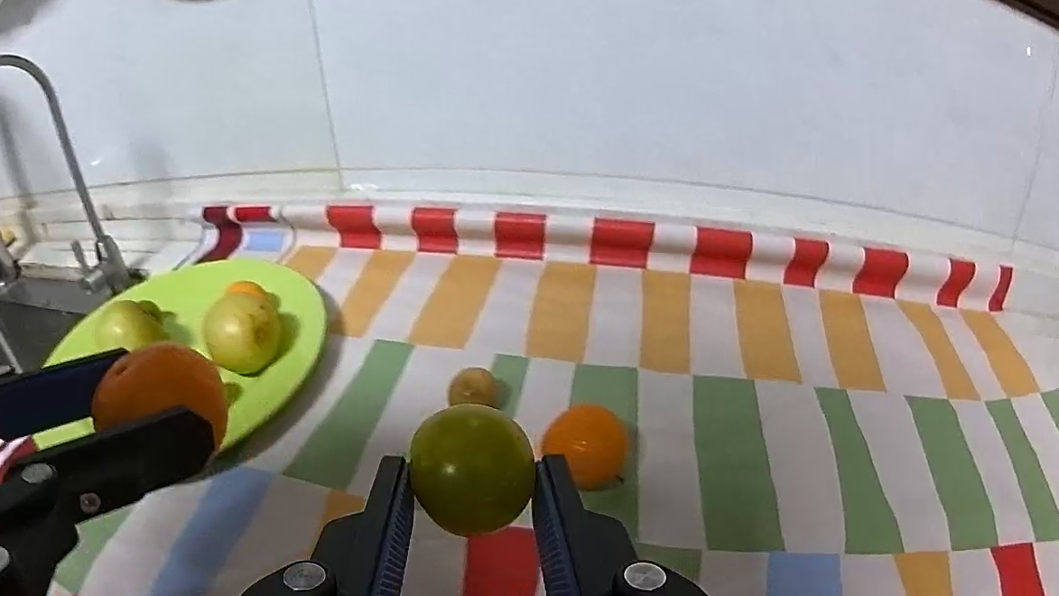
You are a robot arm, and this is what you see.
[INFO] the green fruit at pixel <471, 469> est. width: 2.7 cm
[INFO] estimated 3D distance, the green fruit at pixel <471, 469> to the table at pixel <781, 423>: 23.2 cm
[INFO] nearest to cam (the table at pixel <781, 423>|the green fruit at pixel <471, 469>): the green fruit
